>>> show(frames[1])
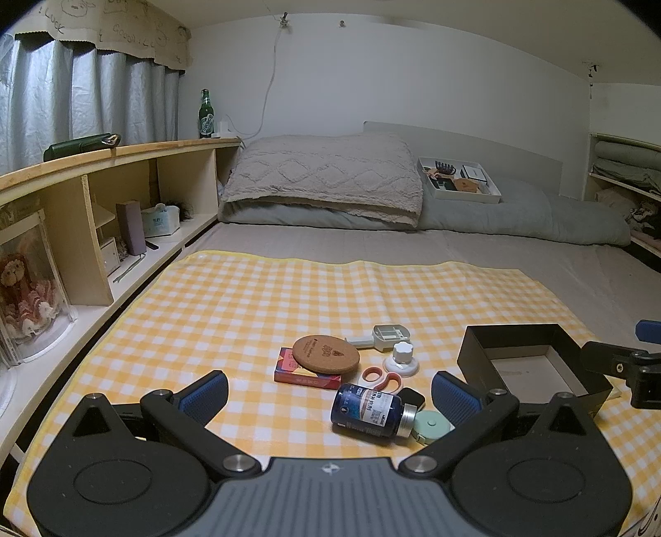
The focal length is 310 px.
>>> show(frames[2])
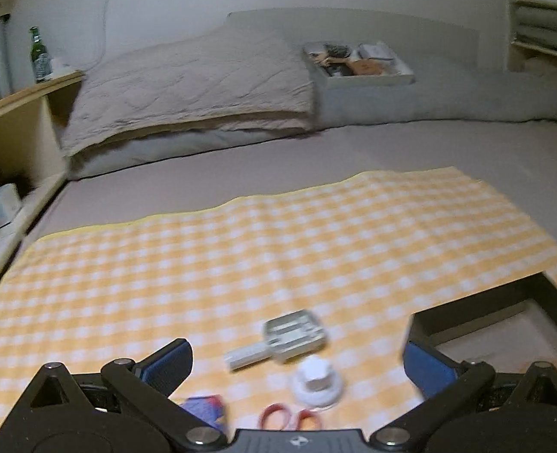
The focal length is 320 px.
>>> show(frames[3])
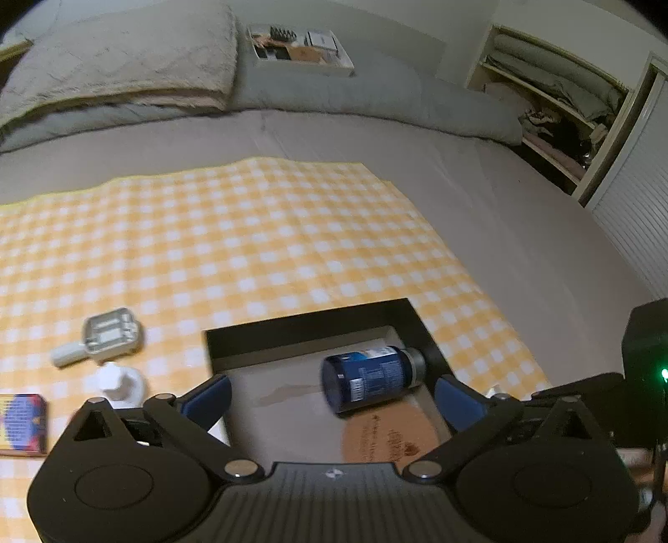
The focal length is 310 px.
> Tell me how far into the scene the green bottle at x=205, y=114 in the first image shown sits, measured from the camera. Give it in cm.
Depth: 128.5 centimetres.
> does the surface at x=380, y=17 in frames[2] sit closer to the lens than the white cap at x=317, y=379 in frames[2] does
No
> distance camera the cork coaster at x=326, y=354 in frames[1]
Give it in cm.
It's 46.6 centimetres away.
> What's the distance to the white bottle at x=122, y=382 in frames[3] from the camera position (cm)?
The depth is 22.9 centimetres.
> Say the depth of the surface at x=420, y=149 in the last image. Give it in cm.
The depth is 90.5 centimetres.
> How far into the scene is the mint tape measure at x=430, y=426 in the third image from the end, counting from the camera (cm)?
31.6 centimetres.
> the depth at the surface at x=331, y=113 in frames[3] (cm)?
I'd estimate 94.0 centimetres.
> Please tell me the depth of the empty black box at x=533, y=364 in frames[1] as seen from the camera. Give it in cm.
Its depth is about 47.9 centimetres.
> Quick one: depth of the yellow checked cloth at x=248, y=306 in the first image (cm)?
Its depth is about 62.9 centimetres.
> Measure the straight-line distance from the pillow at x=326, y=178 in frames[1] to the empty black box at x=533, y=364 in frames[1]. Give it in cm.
They're about 92.0 centimetres apart.
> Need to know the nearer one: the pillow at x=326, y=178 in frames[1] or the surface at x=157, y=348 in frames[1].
The surface at x=157, y=348 in frames[1] sits closer.
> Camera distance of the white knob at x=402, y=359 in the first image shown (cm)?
The white knob at x=402, y=359 in the first image shown sits about 46.9 centimetres away.
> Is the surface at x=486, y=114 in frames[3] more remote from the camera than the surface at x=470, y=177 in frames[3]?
Yes
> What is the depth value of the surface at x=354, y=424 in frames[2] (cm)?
It's 26.4 centimetres away.
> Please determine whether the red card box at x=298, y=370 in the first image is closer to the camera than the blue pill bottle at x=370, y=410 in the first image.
No
